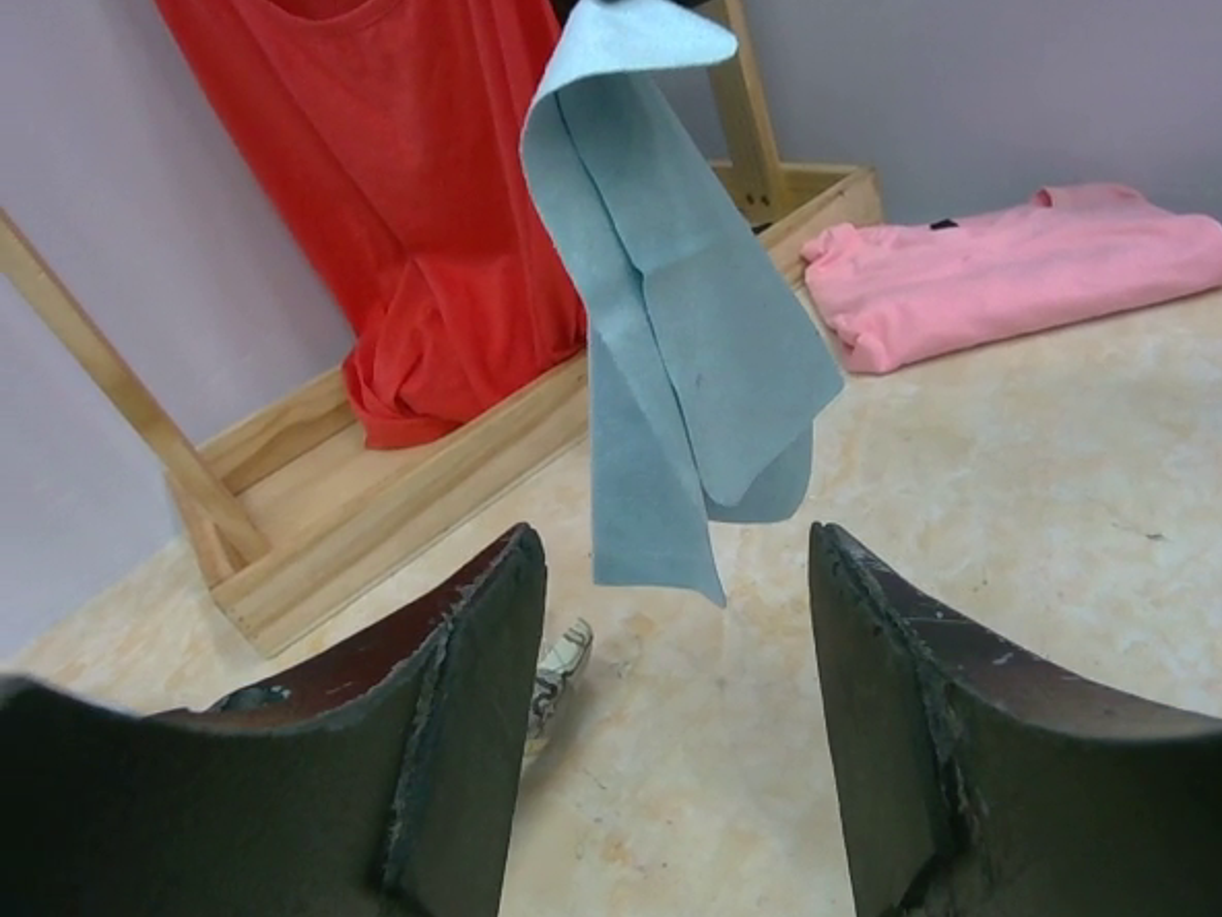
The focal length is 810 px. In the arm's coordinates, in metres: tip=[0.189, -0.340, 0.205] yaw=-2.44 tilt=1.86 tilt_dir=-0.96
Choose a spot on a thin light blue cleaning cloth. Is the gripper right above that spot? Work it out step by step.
Thin light blue cleaning cloth: pixel (671, 356)
Where the gripper would land: below the image
Error right in the image ≈ 0.006 m
Error up in the image ≈ 0.026 m
Image right, in the arm's axes = (cos(yaw), sin(yaw)) = (cos(-2.44), sin(-2.44)) = (-0.764, -0.645)
Image up, in the arm's axes = (-sin(yaw), cos(yaw)) = (0.645, -0.764)
Move = error right × image right + error up × image up = 0.006 × (-0.764, -0.645) + 0.026 × (0.645, -0.764) = (0.012, -0.024) m
Goal = tip + move = (0.189, -0.340) + (0.012, -0.024) = (0.201, -0.364) m
Distance to move = √(0.012² + (-0.024)²) = 0.027 m
Lined up (within 0.02 m)? 0.027 ≥ 0.02, so no
